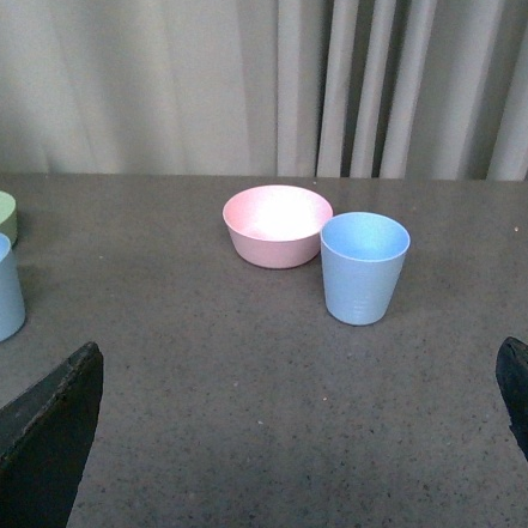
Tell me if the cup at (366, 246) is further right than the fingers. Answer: yes
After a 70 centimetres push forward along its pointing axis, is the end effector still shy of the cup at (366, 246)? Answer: no
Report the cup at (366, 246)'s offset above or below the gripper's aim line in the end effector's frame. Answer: down 15.6 centimetres
